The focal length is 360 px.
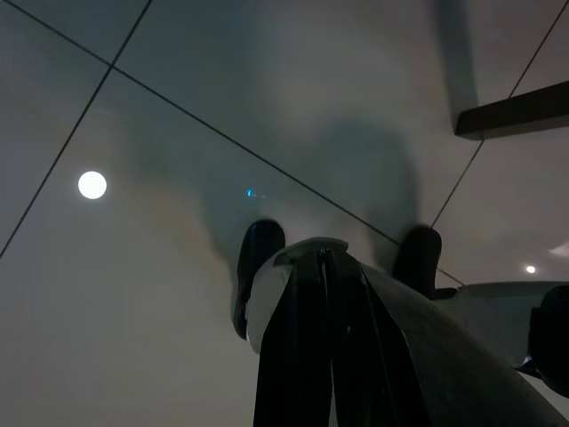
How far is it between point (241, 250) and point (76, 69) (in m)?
0.363

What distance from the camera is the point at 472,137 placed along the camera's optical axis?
0.622 meters

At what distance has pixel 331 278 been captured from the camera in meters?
0.089

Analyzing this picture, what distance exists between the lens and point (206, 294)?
23.17 inches

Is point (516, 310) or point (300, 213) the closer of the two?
point (516, 310)

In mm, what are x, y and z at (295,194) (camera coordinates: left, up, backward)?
(-7, 30, -602)

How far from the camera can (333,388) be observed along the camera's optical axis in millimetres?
72

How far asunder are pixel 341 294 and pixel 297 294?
0.034 feet

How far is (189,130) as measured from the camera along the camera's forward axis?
0.566 m

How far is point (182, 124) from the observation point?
56.3 cm

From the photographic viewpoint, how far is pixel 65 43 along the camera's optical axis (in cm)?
52.3

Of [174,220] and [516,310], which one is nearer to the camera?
[516,310]

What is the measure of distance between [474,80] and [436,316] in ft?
2.239

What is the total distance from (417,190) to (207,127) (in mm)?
371

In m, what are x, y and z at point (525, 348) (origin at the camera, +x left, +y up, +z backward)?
(-0.224, -0.130, -0.348)

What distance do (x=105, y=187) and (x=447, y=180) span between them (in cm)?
56.9

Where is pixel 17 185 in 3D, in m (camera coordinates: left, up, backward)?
(0.401, 0.040, -0.527)

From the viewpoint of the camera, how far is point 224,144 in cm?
57.7

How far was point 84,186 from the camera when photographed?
21.50 inches

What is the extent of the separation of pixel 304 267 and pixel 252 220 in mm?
501

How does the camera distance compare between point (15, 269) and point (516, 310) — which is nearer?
point (516, 310)
